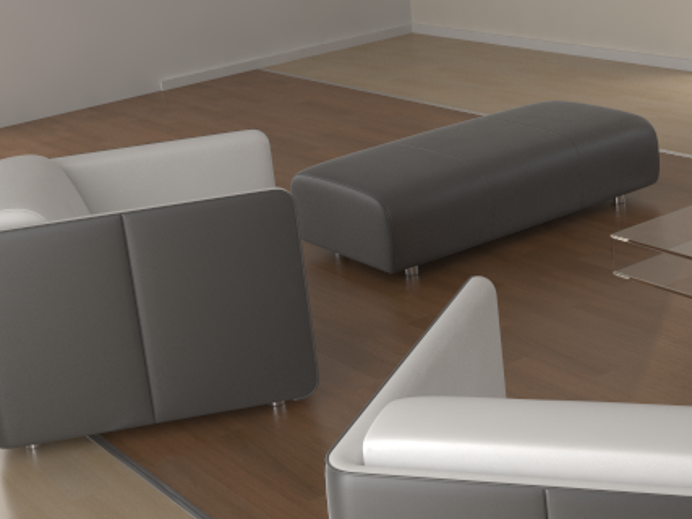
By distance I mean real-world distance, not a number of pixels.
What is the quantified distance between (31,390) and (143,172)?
2.87ft

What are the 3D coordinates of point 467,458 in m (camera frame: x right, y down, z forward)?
(0.19, 0.31, 2.24)

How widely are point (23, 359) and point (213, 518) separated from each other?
72cm

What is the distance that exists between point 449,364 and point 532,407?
47 centimetres

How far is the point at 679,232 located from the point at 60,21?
499cm

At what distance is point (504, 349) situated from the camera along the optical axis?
171 inches

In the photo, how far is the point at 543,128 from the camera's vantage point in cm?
538

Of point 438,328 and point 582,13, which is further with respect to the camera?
point 582,13

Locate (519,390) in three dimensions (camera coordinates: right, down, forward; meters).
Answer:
(0.49, 0.36, 4.05)

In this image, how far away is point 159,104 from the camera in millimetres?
8321

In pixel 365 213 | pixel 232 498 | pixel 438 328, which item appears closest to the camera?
pixel 438 328

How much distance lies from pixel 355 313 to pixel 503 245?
0.75 metres

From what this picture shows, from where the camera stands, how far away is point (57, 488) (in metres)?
3.83

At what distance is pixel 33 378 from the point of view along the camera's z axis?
12.8ft

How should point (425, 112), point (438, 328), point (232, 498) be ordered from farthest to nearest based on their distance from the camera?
point (425, 112), point (232, 498), point (438, 328)

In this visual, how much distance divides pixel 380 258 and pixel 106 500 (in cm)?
154

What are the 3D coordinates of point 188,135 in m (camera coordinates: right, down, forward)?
(-0.82, -0.65, 7.49)

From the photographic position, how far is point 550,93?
746 centimetres

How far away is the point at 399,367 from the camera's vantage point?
104 inches

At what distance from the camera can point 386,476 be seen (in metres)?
2.24

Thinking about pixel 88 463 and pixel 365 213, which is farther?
pixel 365 213

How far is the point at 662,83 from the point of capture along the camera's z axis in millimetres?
7369

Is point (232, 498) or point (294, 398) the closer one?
point (232, 498)
